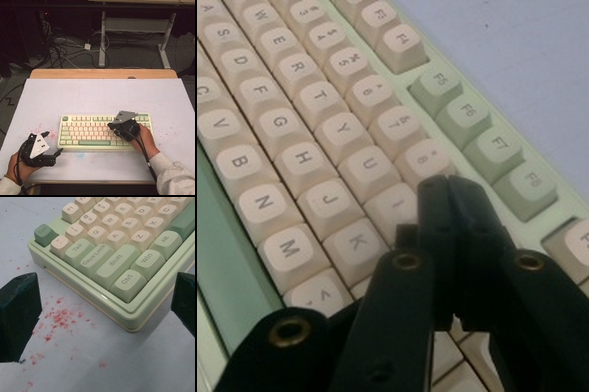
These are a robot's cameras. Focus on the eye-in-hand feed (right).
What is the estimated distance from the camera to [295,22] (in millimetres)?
163

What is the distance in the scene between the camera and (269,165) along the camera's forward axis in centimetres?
13.2

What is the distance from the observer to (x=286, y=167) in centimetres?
12.8

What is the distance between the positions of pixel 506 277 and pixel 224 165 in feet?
0.333

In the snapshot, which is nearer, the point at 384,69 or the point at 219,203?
the point at 219,203

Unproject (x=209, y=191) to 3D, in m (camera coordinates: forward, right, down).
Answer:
(0.122, -0.061, -0.001)

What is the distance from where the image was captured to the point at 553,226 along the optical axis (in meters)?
0.126

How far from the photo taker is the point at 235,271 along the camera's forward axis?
10.9 cm

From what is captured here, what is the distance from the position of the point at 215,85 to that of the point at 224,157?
0.036 meters

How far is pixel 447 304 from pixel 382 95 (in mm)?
92

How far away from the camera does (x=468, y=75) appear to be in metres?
0.208

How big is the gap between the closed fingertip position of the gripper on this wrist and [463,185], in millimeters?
18

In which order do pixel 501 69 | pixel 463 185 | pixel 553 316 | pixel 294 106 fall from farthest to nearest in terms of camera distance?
pixel 501 69, pixel 294 106, pixel 463 185, pixel 553 316

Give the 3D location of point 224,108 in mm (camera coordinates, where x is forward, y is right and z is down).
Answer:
(139, -64, -33)

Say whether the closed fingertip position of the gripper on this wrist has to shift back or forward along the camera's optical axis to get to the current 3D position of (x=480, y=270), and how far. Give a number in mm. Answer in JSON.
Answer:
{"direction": "back", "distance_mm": 35}

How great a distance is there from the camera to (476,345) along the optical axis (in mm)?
101

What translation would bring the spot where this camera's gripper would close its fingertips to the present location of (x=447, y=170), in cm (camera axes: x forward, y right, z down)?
(1.7, 0.3, -1.6)

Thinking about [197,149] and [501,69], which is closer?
[197,149]

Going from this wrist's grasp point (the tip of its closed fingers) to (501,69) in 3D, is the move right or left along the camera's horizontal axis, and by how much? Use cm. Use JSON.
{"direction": "right", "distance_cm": 5.0}

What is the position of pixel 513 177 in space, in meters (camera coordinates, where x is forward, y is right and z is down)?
(0.126, 0.044, -0.007)

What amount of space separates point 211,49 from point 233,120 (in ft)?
0.142

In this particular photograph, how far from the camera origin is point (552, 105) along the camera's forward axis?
20.3 cm

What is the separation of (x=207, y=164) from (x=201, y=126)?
1.4 cm

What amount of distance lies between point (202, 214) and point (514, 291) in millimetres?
99

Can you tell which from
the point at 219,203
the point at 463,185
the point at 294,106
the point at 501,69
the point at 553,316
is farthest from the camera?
the point at 501,69

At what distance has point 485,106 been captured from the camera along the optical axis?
0.139m

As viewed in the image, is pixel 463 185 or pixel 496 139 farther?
pixel 496 139
